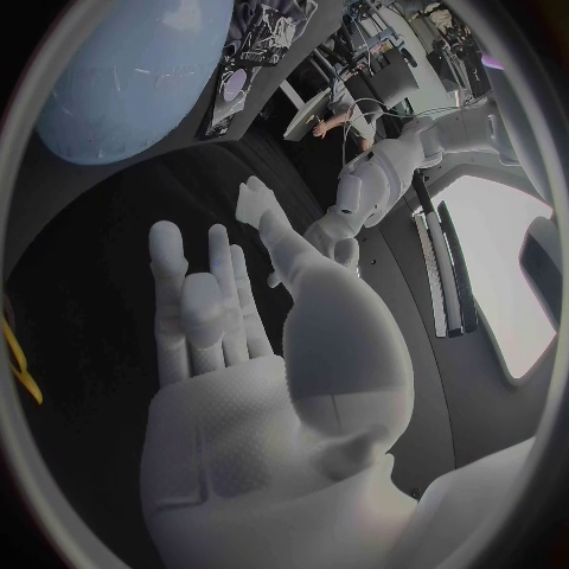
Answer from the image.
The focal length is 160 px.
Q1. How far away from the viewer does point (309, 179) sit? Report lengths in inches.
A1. Around 100.6 inches.

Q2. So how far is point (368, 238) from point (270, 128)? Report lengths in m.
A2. Around 2.171 meters.

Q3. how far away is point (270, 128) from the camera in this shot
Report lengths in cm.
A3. Around 215.9 centimeters.

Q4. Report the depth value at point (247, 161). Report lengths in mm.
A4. Around 1220 millimeters.

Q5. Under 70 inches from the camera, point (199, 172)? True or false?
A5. True.

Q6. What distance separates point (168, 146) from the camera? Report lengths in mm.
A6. Around 285 millimeters.

